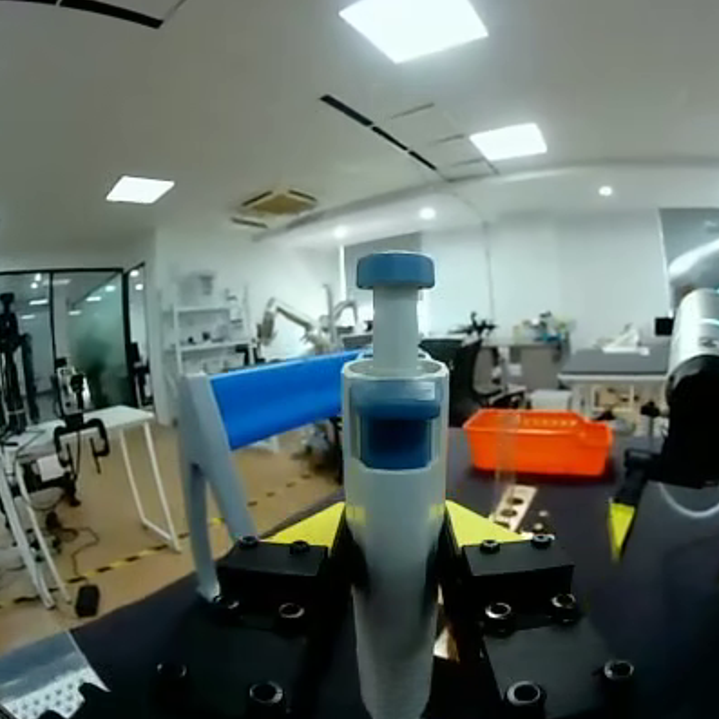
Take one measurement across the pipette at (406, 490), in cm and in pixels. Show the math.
Physical size ≈ 2.1 cm
Edges: (345, 490), (444, 490)
Size in the image = 444 - 345 = 99 px
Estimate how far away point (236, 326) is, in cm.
502.7
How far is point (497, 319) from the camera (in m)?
5.454
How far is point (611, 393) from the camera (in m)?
3.849
